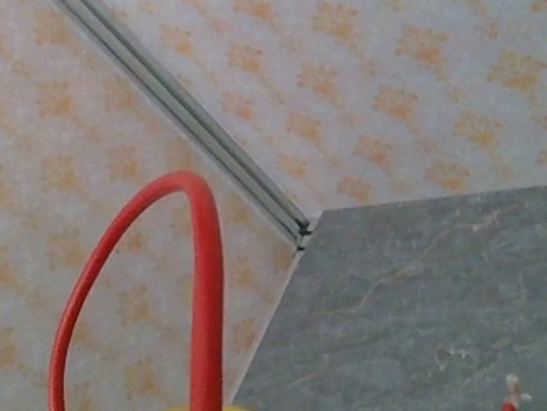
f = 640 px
Kindly provide the distance between the surface at (277, 320) and the surface at (2, 261). (Unit: cm) 37.2 cm
How far from the camera would you say the surface at (2, 261) is, in cm? 71.8 cm
Depth ordering question: the surface at (31, 300) in front of the surface at (277, 320) relative to the camera? Yes
Range to the surface at (97, 180), in cm? 81.2 cm
